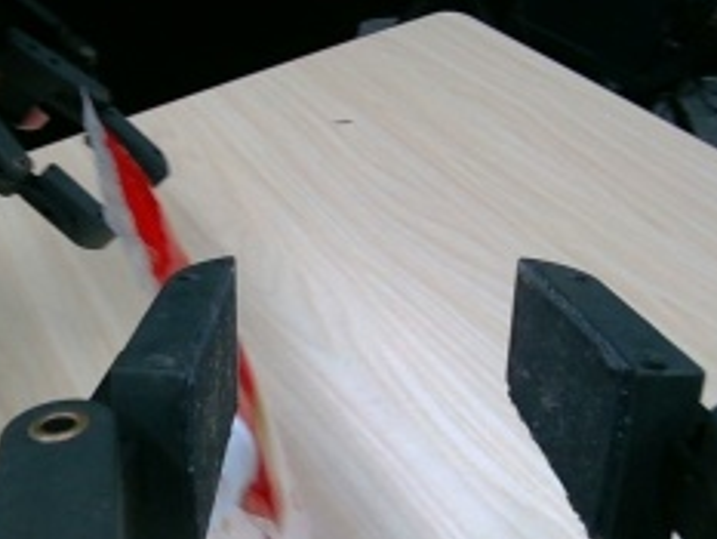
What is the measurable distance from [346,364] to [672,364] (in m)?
0.311

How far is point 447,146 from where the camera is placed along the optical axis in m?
0.527

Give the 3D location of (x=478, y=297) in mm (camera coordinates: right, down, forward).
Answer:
(73, 17, 418)

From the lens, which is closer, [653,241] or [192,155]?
[653,241]

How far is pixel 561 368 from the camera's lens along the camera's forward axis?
8.8 centimetres

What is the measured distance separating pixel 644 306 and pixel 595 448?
0.368m

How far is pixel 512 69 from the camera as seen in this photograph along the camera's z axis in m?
0.611

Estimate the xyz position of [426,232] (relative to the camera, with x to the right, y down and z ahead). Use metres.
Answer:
(0.045, -0.025, 0.457)

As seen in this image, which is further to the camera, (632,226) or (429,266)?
(632,226)

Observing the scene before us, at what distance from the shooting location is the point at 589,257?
1.463 ft

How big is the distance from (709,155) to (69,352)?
1.573ft

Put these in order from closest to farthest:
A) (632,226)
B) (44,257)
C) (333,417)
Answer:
1. (333,417)
2. (44,257)
3. (632,226)

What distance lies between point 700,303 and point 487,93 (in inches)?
10.08

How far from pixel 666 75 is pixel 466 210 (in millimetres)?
1373

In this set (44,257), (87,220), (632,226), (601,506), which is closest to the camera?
(601,506)

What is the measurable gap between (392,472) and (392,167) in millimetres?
248

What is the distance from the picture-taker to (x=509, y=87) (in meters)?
0.589

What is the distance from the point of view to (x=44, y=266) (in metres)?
0.426

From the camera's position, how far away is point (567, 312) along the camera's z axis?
0.285ft

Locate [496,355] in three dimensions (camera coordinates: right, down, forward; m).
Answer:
(0.078, 0.049, 0.388)

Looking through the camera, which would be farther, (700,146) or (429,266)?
(700,146)

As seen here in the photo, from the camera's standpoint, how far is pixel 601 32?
60.41 inches

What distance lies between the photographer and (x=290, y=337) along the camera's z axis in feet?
1.288
